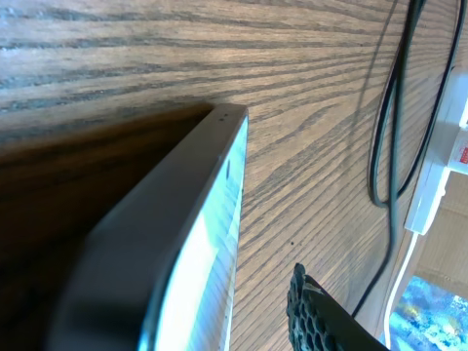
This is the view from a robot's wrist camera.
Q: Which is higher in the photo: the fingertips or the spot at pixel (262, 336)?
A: the fingertips
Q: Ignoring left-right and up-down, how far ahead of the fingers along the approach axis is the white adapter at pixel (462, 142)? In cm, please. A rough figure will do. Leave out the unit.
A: 25
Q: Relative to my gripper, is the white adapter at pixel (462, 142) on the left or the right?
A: right
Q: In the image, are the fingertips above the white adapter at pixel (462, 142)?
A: no
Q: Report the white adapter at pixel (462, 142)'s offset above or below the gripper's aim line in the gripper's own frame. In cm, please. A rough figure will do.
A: down: 4
